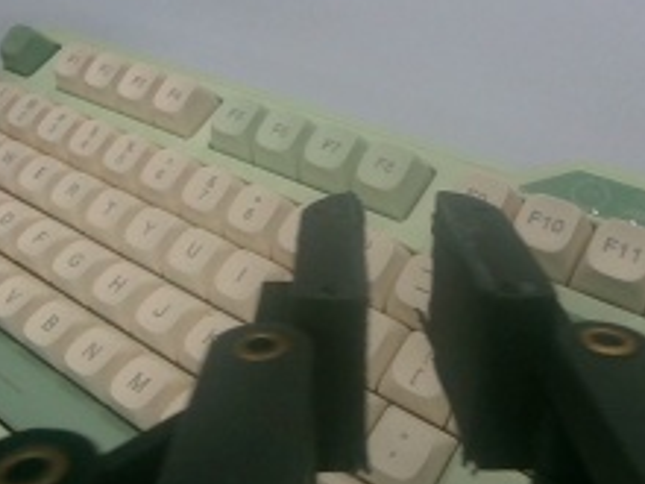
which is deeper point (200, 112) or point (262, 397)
Point (200, 112).
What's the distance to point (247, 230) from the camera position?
18.1 centimeters.
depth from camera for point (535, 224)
15.5 centimeters.
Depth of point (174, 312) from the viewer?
17.4 centimeters.
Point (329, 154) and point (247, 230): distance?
3.2 centimeters.
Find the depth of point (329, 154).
18.6 centimeters.
